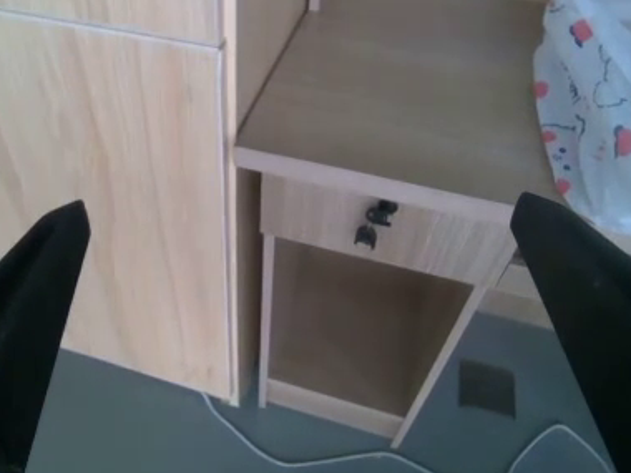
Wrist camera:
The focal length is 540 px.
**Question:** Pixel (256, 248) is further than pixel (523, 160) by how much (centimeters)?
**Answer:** 17.4 centimetres

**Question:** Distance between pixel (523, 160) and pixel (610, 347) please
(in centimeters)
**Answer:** 54.1 centimetres

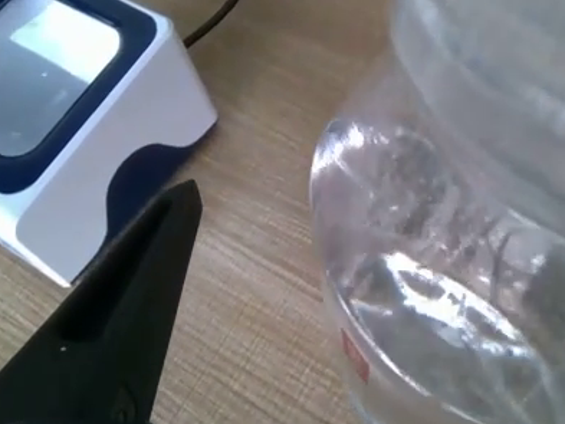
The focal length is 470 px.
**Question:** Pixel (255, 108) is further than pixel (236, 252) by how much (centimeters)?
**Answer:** 3.2 centimetres

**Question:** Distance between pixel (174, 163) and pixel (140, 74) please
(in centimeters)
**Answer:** 5.0 centimetres

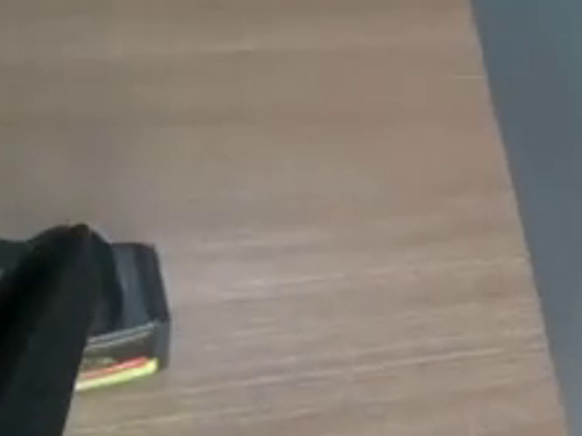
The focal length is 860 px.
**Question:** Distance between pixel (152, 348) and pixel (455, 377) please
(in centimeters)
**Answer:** 16.6 centimetres

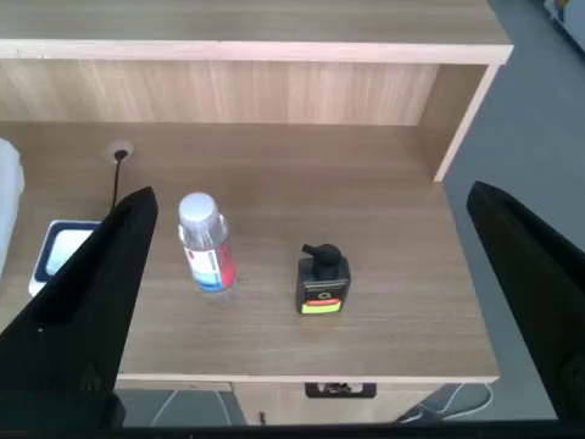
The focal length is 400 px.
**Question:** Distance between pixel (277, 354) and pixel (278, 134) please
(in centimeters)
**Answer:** 40.0 centimetres

